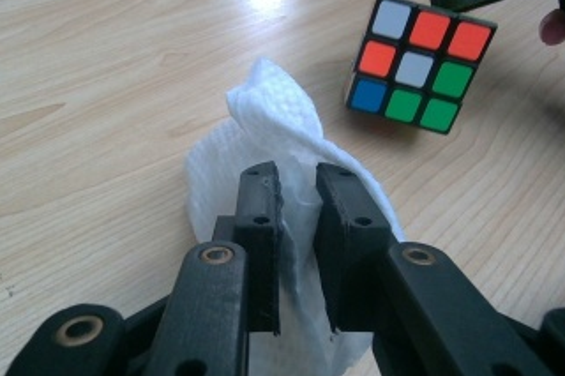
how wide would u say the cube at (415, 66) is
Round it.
I'd estimate 6 cm.
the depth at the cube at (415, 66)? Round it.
Somewhere near 19 cm.
